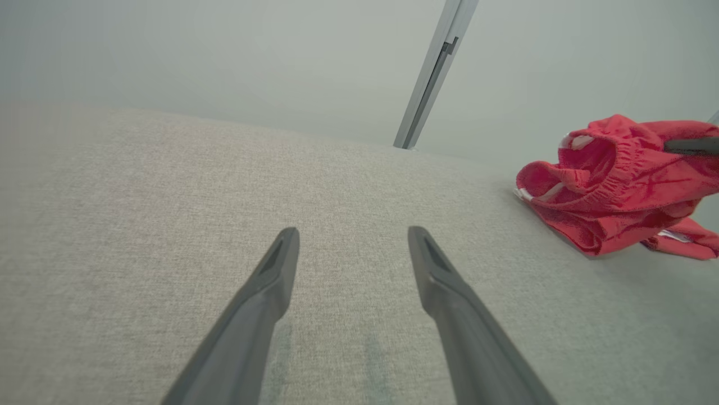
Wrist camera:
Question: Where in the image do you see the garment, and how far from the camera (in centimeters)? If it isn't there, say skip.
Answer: column 613, row 185, 24.5 cm

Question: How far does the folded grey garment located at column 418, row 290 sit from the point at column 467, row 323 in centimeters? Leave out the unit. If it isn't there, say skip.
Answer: skip

